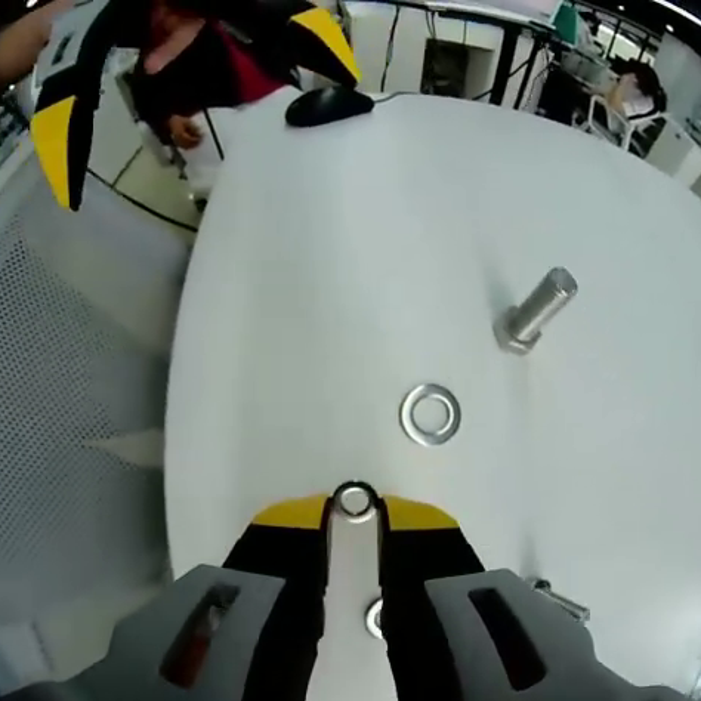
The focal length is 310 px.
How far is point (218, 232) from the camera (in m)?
0.227
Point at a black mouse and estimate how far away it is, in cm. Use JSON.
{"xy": [327, 104], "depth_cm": 26.5}
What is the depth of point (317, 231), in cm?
22.0
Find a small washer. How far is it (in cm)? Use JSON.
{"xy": [423, 392], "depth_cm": 17.4}
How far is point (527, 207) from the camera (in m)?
0.227
